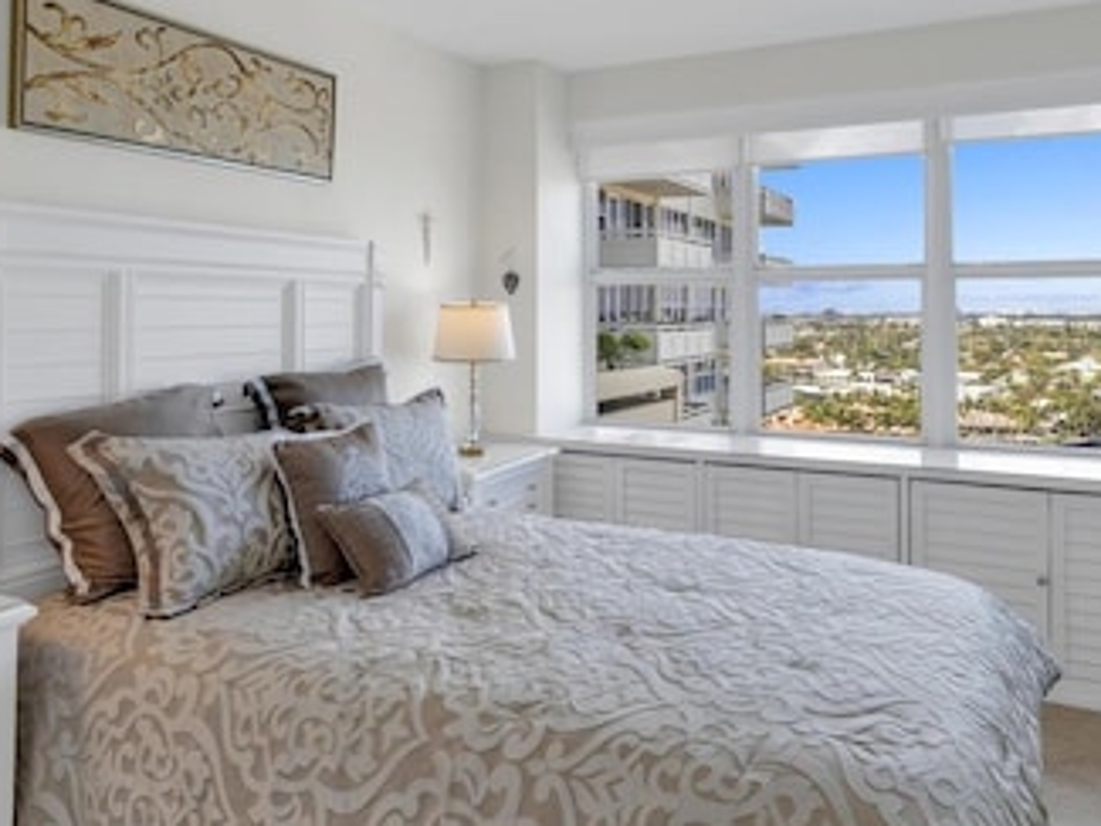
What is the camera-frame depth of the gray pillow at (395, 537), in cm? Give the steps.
Edges: (345, 569), (454, 514)
True size parallel to the image plane ≈ 29.7 cm
Size in the image = √((454 - 345)² + (569 - 514)²) = 122 px
Focal length ≈ 940 px
Distance = focal length × true size / size in the image = 940 × 29.7 / 122 = 228.8 cm
